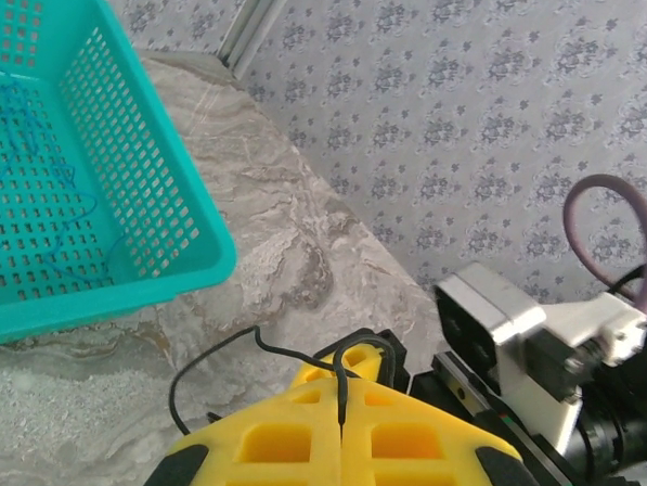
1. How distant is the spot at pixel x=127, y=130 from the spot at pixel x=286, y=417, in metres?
about 0.373 metres
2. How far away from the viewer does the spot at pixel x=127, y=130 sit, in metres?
about 0.380 metres
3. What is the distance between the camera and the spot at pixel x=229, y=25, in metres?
about 0.722 metres
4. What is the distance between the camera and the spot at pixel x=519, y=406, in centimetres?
about 18.1 centimetres
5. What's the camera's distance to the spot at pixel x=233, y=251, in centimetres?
about 31.9 centimetres
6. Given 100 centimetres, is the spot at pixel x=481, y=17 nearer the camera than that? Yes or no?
yes
